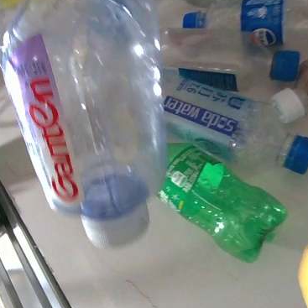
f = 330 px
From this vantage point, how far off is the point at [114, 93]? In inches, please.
4.3 inches
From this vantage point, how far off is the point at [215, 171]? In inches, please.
11.2 inches
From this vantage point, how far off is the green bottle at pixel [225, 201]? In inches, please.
10.8 inches
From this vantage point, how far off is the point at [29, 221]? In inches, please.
15.4 inches
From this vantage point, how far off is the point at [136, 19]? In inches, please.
4.1 inches
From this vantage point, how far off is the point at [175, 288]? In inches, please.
12.4 inches
